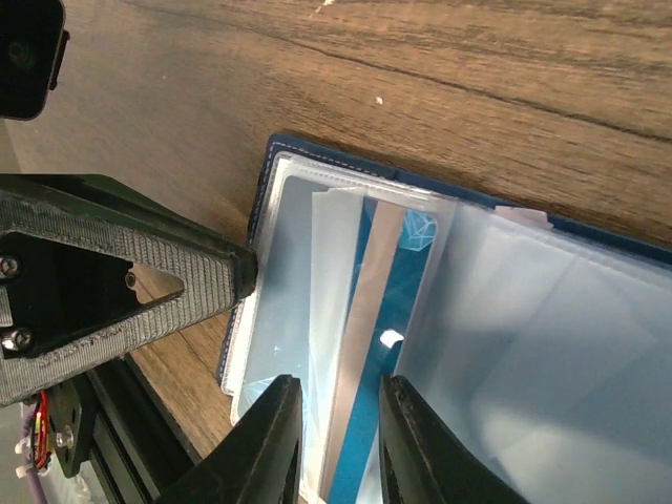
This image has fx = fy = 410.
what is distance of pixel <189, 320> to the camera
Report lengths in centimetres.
approximately 12.2 centimetres
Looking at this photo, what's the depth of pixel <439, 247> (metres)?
approximately 0.099 metres
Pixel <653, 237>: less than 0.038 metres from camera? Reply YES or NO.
NO
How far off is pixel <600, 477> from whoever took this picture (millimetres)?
approximately 82 millimetres
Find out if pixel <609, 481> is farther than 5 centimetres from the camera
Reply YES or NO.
YES
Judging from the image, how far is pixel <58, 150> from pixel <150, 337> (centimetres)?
approximately 27.1 centimetres
